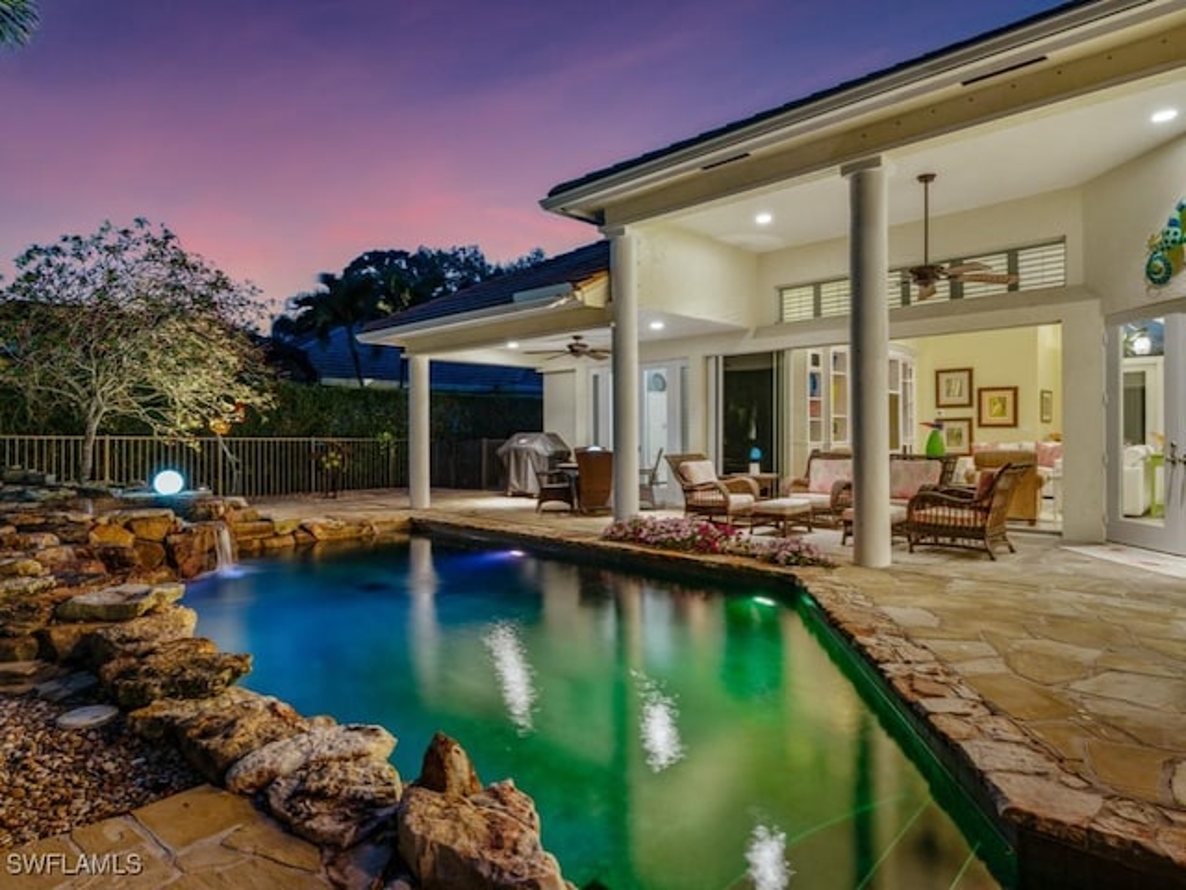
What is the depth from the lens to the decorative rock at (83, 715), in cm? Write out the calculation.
Edges: (55, 720), (118, 714)
True size across the view ~ 29.2 cm
Apparent size = sqrt((118 - 55)**2 + (720 - 714)**2) = 63 px
Focal length ~ 680 px
Distance from the camera = focal length * true size / apparent size = 680 * 29.2 / 63 = 315.2 cm
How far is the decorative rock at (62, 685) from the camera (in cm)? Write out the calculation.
Edges: (36, 694), (96, 683)
True size across the view ~ 32.2 cm
Apparent size = sqrt((96 - 36)**2 + (694 - 683)**2) = 61 px
Distance from the camera = focal length * true size / apparent size = 680 * 32.2 / 61 = 359.0 cm
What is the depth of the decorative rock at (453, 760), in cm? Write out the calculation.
Edges: (416, 782), (480, 782)
True size across the view ~ 23.9 cm
Apparent size = 480 - 416 = 64 px
Distance from the camera = focal length * true size / apparent size = 680 * 23.9 / 64 = 253.9 cm
